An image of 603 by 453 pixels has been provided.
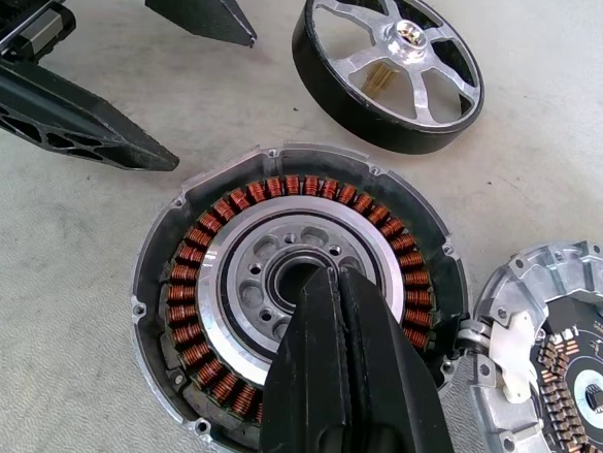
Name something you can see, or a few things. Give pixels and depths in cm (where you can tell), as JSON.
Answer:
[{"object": "motor housing", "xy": [299, 284]}, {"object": "lid", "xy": [555, 356], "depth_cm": 11.5}]

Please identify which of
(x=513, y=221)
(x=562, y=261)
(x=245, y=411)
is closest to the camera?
(x=245, y=411)

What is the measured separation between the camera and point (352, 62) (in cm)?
14.6

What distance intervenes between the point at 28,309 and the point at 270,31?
15.6cm

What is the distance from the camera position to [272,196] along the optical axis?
126 millimetres

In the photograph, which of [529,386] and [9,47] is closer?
[529,386]

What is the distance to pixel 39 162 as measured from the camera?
146 millimetres

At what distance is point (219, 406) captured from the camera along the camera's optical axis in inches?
3.88

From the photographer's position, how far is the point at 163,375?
0.102 meters

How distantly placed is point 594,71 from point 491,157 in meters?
0.089

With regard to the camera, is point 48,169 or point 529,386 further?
point 48,169

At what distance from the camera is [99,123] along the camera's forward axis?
4.55 inches

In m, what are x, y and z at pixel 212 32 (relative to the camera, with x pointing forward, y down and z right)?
(0.173, -0.083, -0.038)

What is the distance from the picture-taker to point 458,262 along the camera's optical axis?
116mm

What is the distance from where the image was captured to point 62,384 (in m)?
0.111

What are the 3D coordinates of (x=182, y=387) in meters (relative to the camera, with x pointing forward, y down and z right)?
(0.107, 0.042, -0.031)

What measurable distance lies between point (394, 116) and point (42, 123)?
11.0 cm

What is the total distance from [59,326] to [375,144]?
12.2 cm
